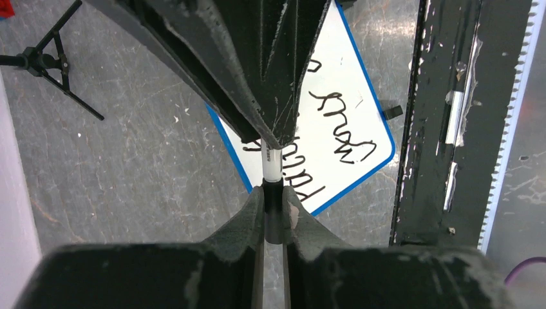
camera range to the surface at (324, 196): 12.5 inches
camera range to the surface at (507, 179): 14.7 inches
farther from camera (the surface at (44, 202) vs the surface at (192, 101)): the surface at (44, 202)
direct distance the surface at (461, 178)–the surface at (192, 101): 16.2 inches
